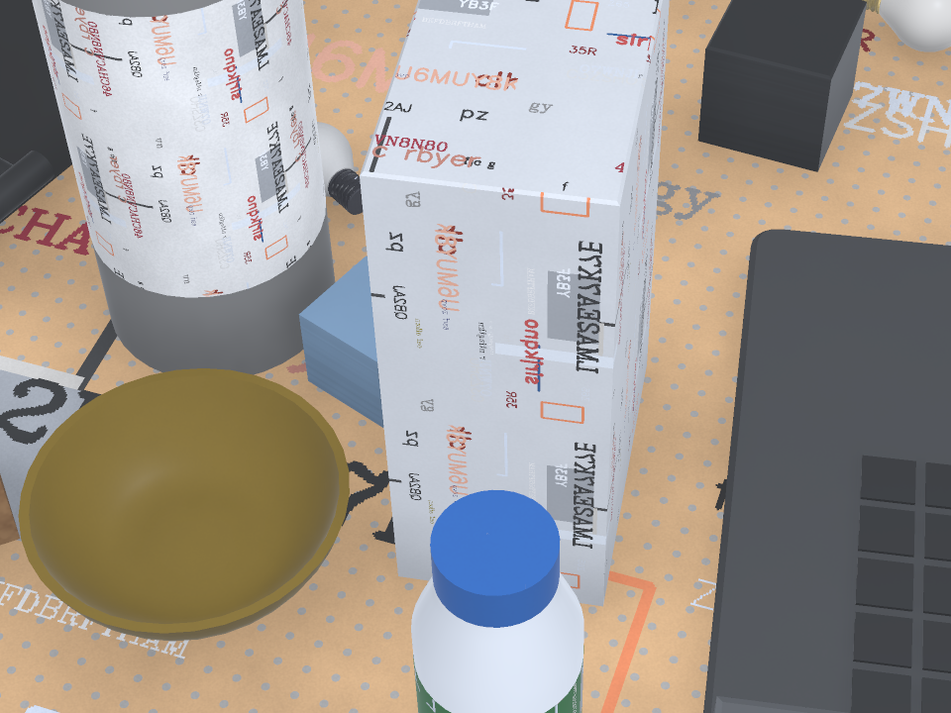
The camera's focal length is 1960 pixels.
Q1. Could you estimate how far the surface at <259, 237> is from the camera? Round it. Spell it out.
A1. Fifty-nine centimetres

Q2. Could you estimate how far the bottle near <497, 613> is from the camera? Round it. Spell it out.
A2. Forty-five centimetres

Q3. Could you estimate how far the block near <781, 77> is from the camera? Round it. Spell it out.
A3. Sixty-seven centimetres

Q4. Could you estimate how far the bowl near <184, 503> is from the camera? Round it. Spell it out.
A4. Sixty centimetres

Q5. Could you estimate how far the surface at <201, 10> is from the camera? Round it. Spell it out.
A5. Fifty-two centimetres

